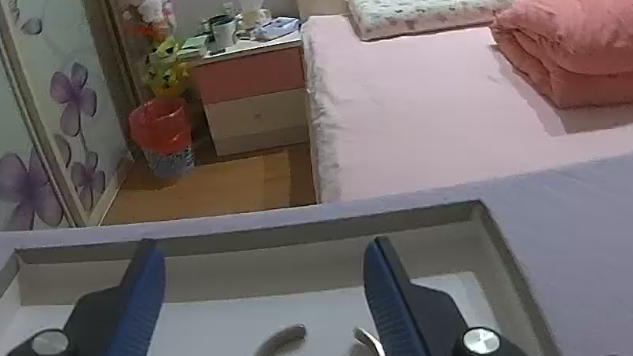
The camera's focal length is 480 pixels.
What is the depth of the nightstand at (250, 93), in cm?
203.4
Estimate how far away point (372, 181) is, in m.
0.923
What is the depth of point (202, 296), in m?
0.287
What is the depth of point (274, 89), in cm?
193.7
